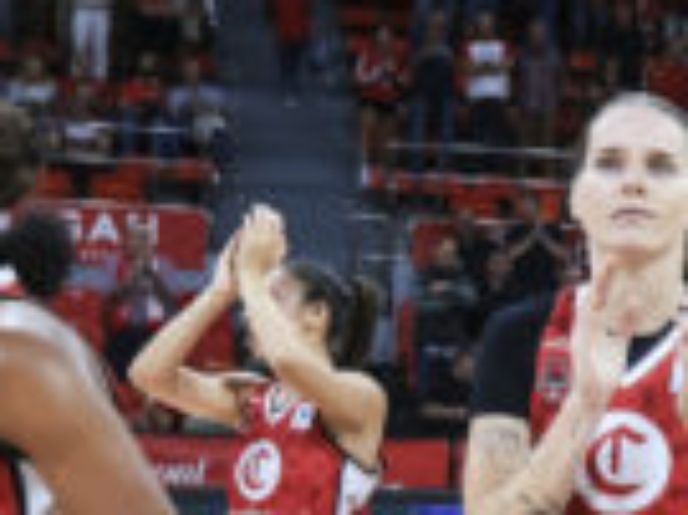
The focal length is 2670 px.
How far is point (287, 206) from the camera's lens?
18597 millimetres

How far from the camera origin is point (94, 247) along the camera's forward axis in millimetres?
16824

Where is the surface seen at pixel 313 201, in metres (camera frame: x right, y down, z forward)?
(-0.19, -0.39, 18.85)

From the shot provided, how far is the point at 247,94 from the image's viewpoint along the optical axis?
67.3 ft

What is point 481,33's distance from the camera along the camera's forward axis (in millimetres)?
19553

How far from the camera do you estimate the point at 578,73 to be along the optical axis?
65.1ft

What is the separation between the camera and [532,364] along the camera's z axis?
423 cm

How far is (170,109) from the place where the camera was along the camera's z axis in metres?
18.7

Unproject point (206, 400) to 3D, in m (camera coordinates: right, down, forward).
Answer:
(-0.32, 0.35, 6.77)

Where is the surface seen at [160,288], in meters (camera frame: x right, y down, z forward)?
(-1.02, 0.18, 16.07)

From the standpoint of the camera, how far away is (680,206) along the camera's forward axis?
160 inches

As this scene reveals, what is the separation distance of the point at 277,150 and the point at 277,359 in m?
13.7

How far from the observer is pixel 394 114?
19.3 metres
